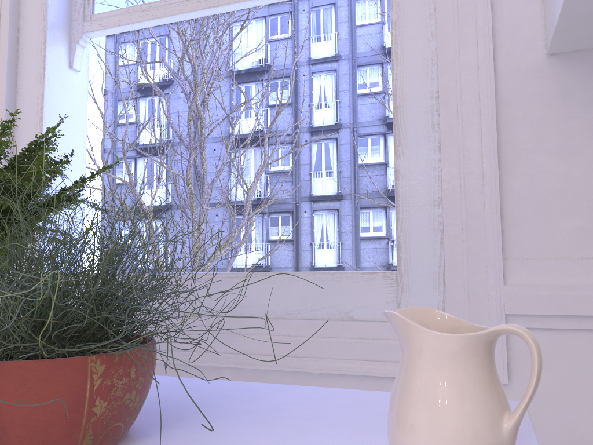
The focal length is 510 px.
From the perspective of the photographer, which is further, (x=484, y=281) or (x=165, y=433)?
(x=484, y=281)

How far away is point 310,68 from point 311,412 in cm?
447

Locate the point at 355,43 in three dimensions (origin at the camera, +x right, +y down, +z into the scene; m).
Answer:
(0.54, -1.63, 4.69)

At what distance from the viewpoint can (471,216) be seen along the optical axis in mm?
1045

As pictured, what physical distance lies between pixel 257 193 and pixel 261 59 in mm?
1321

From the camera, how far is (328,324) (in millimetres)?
1133

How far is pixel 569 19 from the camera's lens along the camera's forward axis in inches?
34.8

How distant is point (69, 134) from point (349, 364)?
1.13 metres

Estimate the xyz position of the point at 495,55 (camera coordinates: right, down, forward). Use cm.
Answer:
(41, -34, 106)

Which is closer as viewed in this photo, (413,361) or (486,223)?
(413,361)

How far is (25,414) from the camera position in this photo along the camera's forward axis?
48cm

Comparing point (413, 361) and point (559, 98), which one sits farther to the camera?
point (559, 98)

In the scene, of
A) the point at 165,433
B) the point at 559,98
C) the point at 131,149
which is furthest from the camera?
the point at 131,149

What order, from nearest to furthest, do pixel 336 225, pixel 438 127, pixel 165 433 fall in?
pixel 165 433, pixel 438 127, pixel 336 225

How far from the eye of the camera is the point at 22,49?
1.56m

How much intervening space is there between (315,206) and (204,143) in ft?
5.72

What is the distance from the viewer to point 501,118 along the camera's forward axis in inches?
41.2

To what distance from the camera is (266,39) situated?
500 cm

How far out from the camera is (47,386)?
19.2 inches

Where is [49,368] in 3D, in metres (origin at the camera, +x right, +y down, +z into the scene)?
(-0.24, 0.14, 0.49)

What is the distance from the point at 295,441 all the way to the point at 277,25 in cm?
490

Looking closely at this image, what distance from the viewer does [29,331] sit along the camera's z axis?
20.1 inches

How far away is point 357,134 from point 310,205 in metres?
0.77
